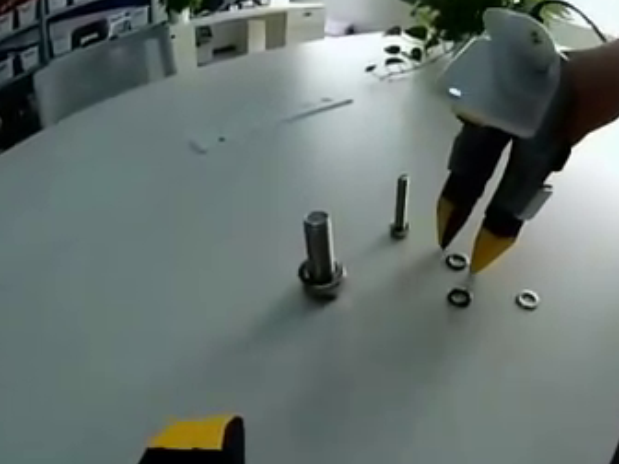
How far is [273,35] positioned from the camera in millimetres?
2696

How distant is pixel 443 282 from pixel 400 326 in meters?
0.06

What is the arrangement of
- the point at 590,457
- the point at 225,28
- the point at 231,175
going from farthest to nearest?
the point at 225,28, the point at 231,175, the point at 590,457

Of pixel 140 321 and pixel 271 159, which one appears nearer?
pixel 140 321

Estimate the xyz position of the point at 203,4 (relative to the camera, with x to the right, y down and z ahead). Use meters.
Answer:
(-0.999, -1.797, 2.720)

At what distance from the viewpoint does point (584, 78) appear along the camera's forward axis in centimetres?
20.6

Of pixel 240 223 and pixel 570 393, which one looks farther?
pixel 240 223

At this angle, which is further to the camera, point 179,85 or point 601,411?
point 179,85

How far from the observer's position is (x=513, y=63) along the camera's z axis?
0.608 feet

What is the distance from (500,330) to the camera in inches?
9.95

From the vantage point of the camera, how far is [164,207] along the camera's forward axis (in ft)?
1.43

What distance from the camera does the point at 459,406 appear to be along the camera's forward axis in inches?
8.30

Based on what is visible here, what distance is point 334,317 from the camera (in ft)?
0.93

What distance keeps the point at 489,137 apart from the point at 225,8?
3200mm

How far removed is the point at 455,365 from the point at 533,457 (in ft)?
0.27

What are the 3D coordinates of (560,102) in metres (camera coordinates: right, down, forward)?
(0.159, -0.091, 0.208)

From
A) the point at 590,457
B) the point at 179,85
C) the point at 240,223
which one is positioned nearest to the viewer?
the point at 590,457

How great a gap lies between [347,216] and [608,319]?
0.26m

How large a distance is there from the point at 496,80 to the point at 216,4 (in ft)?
10.93

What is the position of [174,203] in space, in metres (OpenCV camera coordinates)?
(-0.162, -0.034, 0.441)

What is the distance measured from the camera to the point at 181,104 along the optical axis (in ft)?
2.51

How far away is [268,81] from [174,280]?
2.015 feet

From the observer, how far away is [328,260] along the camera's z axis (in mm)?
285
